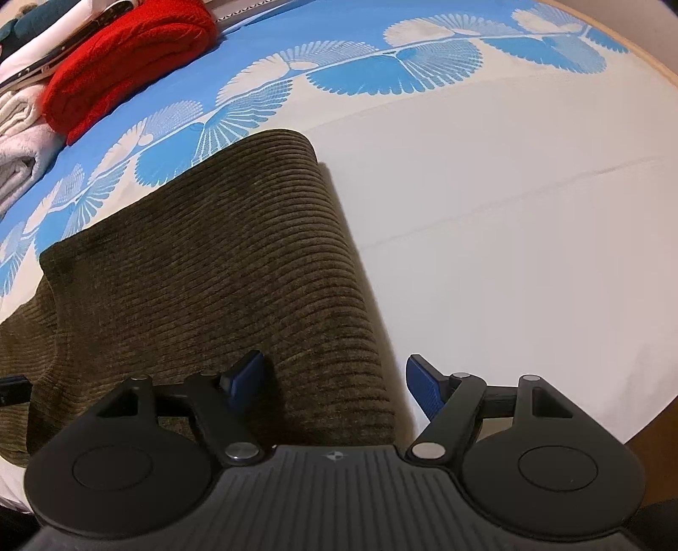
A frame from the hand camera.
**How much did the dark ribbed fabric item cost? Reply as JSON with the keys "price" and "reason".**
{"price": null, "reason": "The photo doesn't show what the item cost, so I can't tell."}

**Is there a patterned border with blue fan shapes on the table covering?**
Yes, the covering has a border of blue and white fan shapes.

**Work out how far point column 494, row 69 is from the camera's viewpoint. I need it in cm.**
34.8

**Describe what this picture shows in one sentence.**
A black gripper with blue pads is in front of a dark brown ribbed piece of fabric lying on a white and blue patterned surface, with a pile of folded fabrics in the upper left.

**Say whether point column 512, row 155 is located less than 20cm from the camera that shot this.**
No

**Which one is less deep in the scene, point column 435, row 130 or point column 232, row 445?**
point column 232, row 445

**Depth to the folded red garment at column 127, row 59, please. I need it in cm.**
57.1

